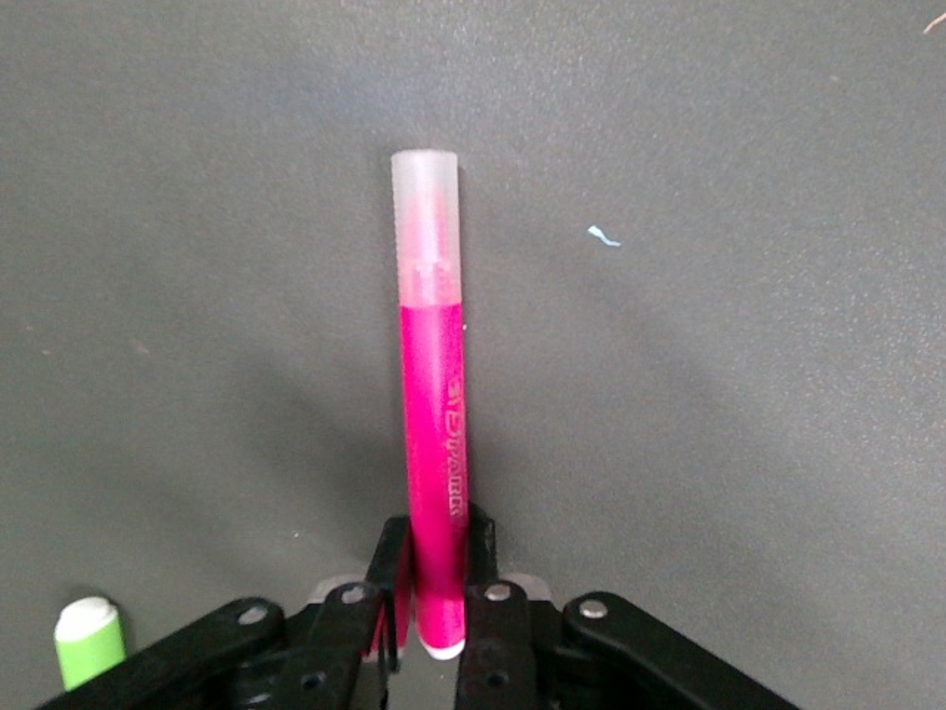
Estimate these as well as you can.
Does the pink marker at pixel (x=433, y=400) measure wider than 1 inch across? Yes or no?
no

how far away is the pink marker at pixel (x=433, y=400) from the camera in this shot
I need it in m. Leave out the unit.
0.138

